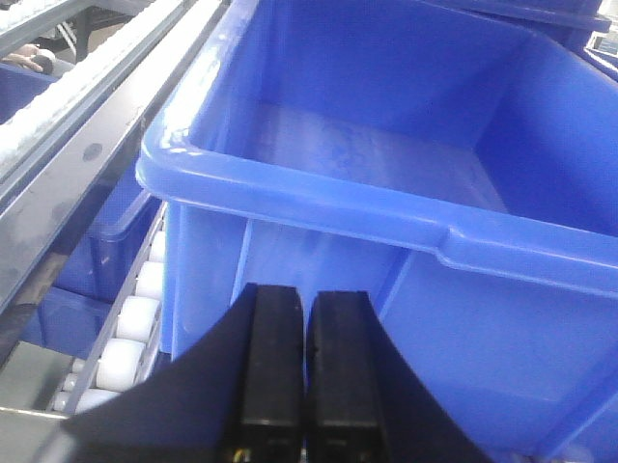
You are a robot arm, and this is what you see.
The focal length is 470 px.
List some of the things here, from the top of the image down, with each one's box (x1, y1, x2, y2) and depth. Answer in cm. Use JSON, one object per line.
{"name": "blue plastic bin", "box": [137, 0, 618, 462], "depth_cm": 59.9}
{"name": "blue plastic bin", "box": [54, 163, 160, 302], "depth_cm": 70.5}
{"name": "metal roller conveyor", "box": [48, 205, 165, 415], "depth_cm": 29.4}
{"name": "blue plastic bin", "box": [21, 287, 111, 359], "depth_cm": 80.3}

